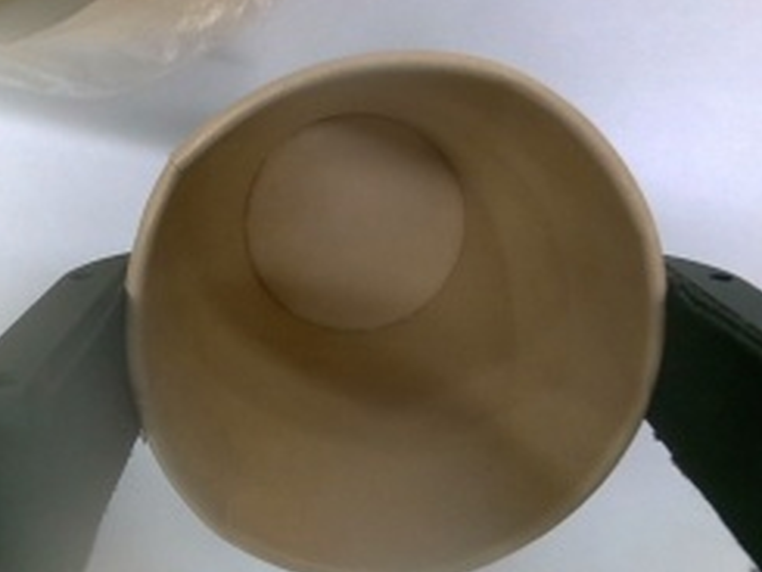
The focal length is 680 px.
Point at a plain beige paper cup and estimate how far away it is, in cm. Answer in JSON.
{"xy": [396, 268], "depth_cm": 17.5}
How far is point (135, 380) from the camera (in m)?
0.09
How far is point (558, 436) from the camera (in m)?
0.10
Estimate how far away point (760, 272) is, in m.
0.21
